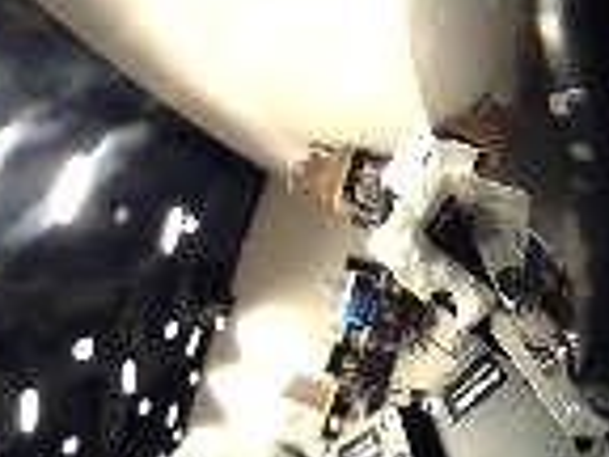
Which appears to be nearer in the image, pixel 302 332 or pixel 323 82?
pixel 323 82

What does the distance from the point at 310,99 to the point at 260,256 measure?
205.88 inches

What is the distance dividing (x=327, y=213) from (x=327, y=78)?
5.013 m

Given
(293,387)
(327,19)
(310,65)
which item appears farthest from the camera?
(293,387)

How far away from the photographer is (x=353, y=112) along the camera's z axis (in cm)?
177.7

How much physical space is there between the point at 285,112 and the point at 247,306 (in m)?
5.155

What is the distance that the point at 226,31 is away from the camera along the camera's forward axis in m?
1.367

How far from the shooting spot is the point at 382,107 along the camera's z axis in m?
1.590

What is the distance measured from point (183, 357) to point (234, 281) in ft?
5.975

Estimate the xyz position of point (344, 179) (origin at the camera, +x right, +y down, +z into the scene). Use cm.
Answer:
(32.6, -38.6, 260.2)

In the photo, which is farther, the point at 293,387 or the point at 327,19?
the point at 293,387

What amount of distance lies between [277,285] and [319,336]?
4.143 feet

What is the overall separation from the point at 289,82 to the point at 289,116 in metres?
0.577

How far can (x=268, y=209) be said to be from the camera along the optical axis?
6944 mm

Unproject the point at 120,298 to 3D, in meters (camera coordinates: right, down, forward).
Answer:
(-2.497, 1.087, 4.249)

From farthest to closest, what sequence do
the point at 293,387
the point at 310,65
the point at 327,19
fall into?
the point at 293,387, the point at 310,65, the point at 327,19

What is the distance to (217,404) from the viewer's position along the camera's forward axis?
6344mm

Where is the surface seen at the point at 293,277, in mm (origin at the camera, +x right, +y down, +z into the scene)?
(-209, 954, 6443)

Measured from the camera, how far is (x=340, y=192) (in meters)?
2.608

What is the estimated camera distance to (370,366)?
5.281 m

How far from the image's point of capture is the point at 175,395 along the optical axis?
5.981m

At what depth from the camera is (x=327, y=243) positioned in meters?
6.343
